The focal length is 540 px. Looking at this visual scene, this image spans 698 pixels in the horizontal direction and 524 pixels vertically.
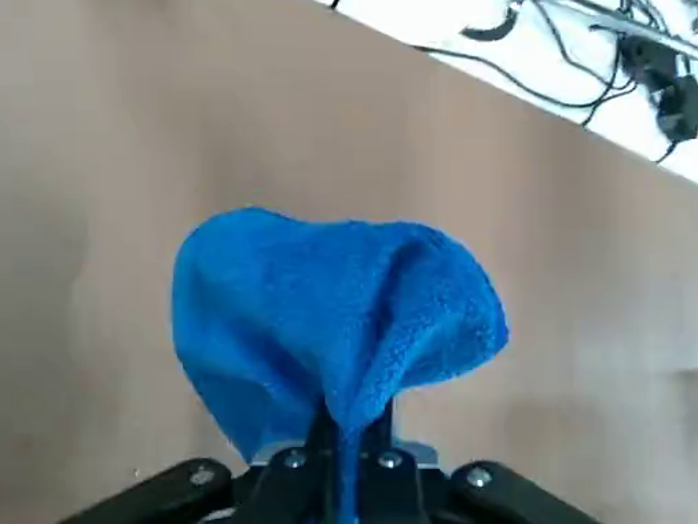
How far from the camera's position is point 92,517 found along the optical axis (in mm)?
96

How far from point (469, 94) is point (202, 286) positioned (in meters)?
0.394

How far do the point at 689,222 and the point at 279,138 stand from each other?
621 mm

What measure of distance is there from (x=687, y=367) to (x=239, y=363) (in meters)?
0.680

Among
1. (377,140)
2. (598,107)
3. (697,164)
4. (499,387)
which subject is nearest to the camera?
(377,140)

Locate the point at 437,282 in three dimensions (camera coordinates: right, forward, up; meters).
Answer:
(0.026, 0.153, -0.006)

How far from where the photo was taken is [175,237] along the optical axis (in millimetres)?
329

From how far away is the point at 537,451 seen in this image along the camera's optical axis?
1.583 ft

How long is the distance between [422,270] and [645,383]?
22.14 inches

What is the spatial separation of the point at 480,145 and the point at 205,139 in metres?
0.263

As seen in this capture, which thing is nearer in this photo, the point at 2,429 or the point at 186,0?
the point at 2,429

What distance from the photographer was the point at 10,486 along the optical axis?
10.62 inches

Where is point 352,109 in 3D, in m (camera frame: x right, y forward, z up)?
(0.003, 0.417, 0.120)

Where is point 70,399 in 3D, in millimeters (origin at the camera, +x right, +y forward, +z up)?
(-144, 289, -71)

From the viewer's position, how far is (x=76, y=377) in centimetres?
29.1

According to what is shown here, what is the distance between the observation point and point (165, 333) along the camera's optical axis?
0.318m

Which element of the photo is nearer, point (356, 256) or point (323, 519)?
point (323, 519)

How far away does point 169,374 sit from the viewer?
31.6 cm

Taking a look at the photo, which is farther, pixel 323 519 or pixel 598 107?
pixel 598 107

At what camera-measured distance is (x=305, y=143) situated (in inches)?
15.27

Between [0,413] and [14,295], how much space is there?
57mm

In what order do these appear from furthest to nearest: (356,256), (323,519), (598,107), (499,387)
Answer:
(598,107), (499,387), (356,256), (323,519)

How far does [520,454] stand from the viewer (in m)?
0.468
